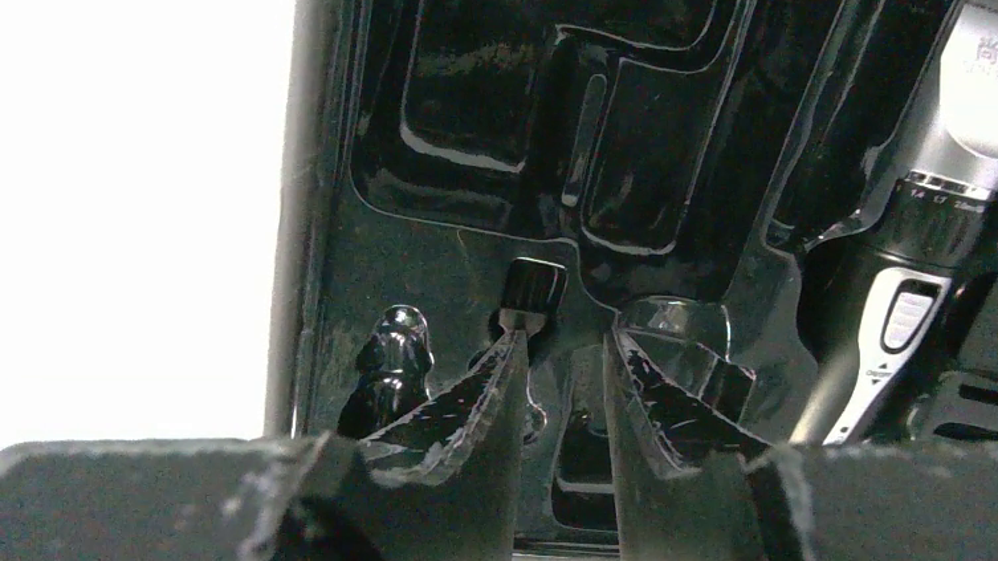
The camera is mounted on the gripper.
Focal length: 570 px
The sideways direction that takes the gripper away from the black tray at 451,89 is right.
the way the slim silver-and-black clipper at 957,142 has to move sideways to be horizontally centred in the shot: left.
